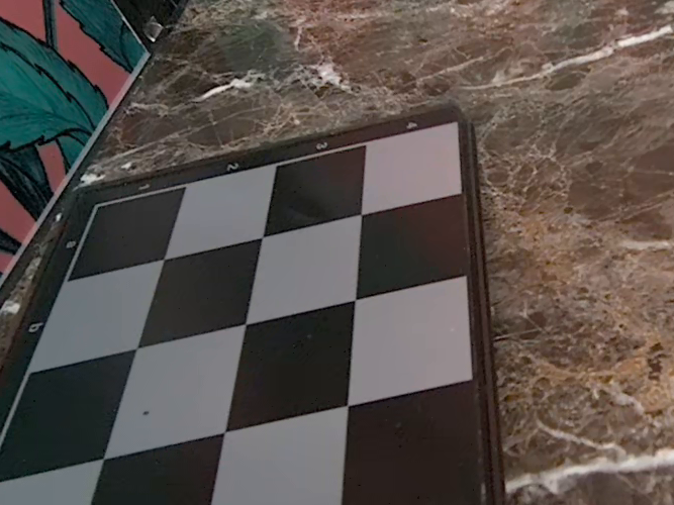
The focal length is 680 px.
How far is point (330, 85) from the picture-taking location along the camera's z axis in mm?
329

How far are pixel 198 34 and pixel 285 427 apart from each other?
0.271 m

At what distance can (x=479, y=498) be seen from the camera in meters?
0.147

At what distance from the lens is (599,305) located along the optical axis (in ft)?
0.646

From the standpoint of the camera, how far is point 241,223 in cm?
24.0

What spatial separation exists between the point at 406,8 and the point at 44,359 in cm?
21.8

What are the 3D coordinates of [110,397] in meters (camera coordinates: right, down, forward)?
(-0.056, 0.037, 0.212)

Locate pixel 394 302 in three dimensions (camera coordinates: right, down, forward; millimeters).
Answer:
(17, 13, 194)

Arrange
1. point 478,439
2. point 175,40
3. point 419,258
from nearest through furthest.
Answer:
point 478,439, point 419,258, point 175,40

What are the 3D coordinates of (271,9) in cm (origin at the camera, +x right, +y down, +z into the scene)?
(-2.9, -12.0, 39.5)

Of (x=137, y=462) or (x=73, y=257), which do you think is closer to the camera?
(x=137, y=462)

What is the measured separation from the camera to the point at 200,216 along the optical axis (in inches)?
9.81

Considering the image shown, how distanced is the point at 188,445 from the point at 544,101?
0.173m

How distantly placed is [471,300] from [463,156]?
5.7 cm

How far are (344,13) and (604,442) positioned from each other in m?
0.263

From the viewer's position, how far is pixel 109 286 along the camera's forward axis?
0.243 metres

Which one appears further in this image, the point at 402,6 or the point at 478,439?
the point at 402,6

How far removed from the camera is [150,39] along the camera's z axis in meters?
0.507

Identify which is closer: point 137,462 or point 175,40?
point 137,462

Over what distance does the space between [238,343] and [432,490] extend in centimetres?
7.4

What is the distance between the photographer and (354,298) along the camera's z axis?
7.89 inches

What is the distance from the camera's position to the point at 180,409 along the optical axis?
19.9 centimetres

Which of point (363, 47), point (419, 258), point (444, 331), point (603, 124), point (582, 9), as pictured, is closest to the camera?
point (444, 331)
